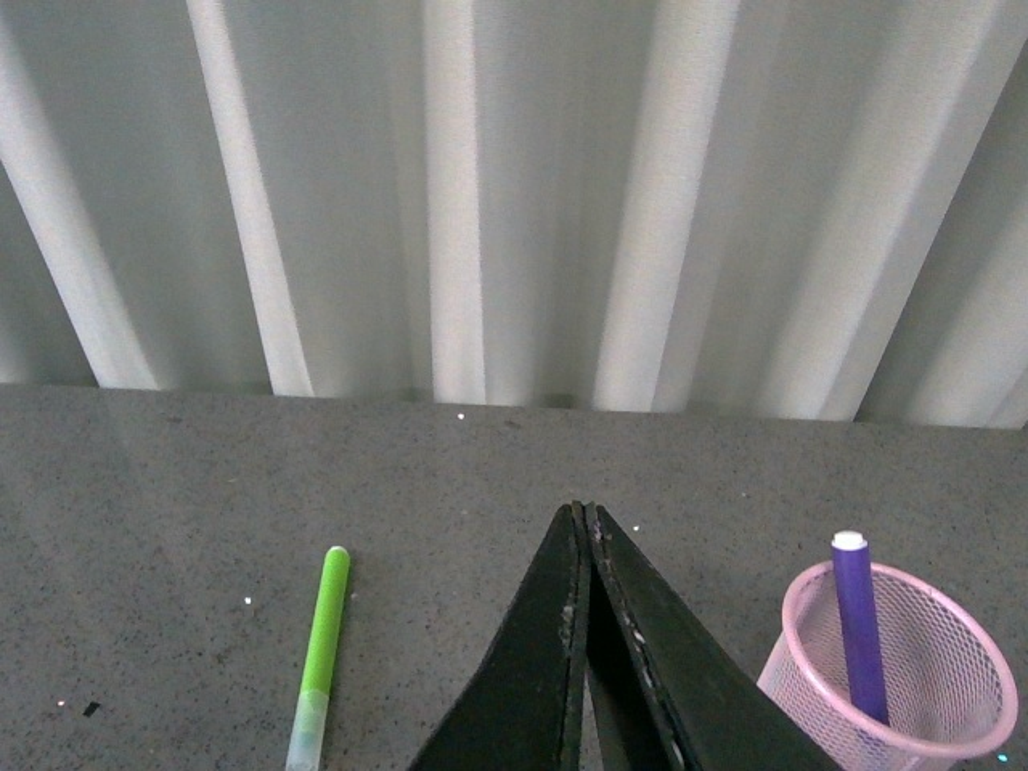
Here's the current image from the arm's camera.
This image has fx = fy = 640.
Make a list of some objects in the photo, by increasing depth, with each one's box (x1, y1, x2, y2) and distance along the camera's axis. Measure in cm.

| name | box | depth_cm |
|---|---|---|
| pink mesh cup | [758, 562, 1018, 771] | 28.6 |
| purple marker | [832, 530, 888, 724] | 28.6 |
| green marker | [286, 546, 350, 771] | 31.3 |
| white curtain | [0, 0, 1028, 427] | 50.3 |

